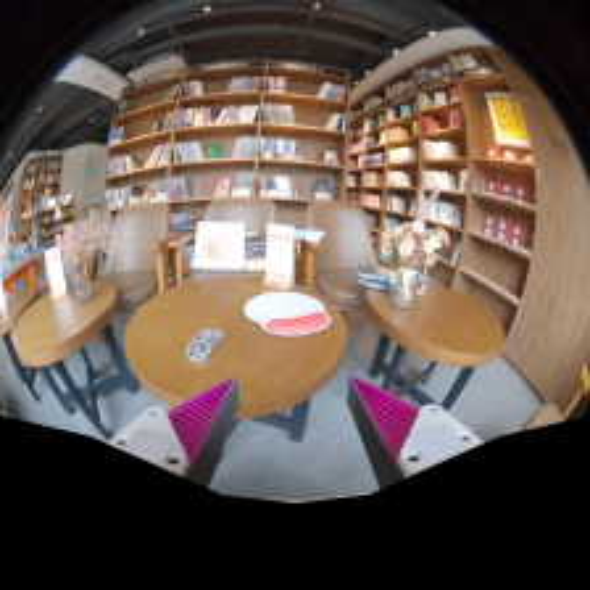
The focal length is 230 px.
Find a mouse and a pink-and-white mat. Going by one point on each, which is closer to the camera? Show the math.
Mouse: at (204, 343), depth ≈ 46.5 cm
Pink-and-white mat: at (288, 314), depth ≈ 64.8 cm
Comparison: 46.5 < 64.8
Answer: mouse
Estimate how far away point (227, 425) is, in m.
0.117
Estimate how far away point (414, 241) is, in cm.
60.2
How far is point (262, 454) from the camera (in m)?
0.717
